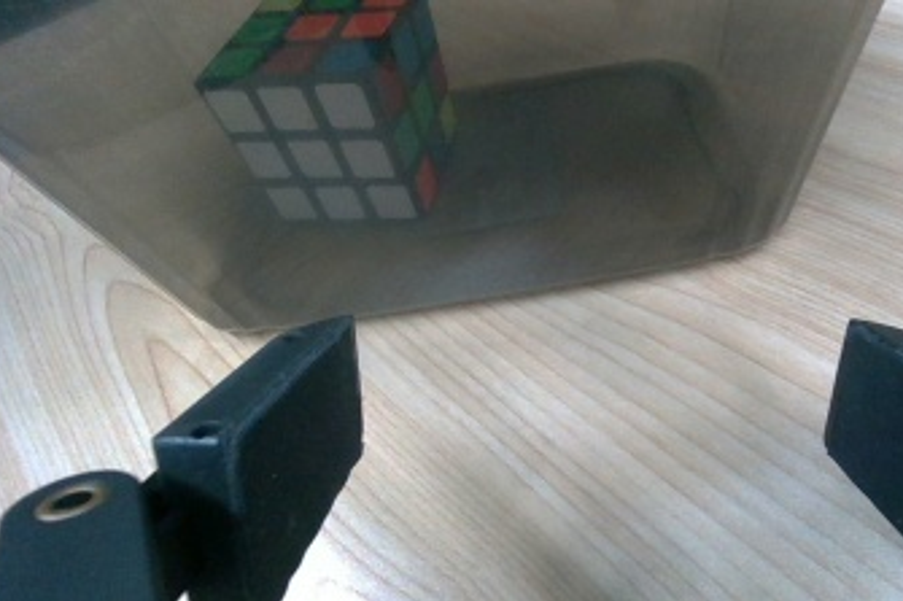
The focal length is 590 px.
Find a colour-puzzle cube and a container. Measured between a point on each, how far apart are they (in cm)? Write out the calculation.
Colour-puzzle cube: pixel (324, 87), depth ≈ 11.8 cm
Container: pixel (332, 154), depth ≈ 13.2 cm
Offset in the image plane ≈ 1.0 cm
Depth offset = 13.2 - 11.8 = 1.4 cm
Distance = sqrt(offset in the image plane^2 + depth offset^2) = sqrt(1.0^2 + 1.4^2) = 1.7 cm
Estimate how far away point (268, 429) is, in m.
0.07
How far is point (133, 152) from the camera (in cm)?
12.6
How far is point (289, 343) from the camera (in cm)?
8.5
